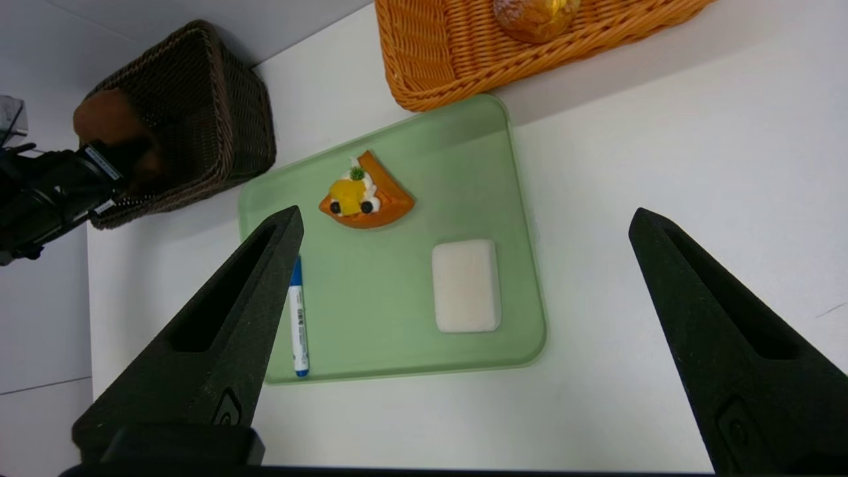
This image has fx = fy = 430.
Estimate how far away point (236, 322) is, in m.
0.079
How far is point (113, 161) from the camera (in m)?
0.476
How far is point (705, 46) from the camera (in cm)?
35.2
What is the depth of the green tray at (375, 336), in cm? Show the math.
Real span ≈ 27.0 cm
Opposite edges: (368, 135), (409, 373)
Span in the image = √((409 − 368)² + (373 − 135)²) = 242 px
Depth = focal length × real span / span in the image = 430 × 27.0 / 242 = 48.0 cm
